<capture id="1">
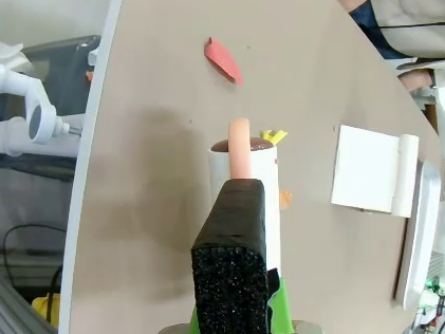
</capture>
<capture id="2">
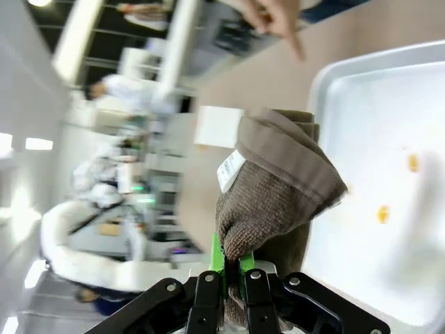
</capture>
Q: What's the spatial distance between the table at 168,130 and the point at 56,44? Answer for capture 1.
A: Close to 654 mm.
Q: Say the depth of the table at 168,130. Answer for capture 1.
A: About 266 mm from the camera.
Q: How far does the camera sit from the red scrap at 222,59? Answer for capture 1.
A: 296 mm, roughly.
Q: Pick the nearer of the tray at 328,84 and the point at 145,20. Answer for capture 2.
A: The tray at 328,84 is closer to the camera.
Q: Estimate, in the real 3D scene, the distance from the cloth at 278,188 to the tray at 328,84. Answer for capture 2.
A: Looks like 351 mm.
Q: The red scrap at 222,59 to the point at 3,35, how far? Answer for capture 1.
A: 895 mm
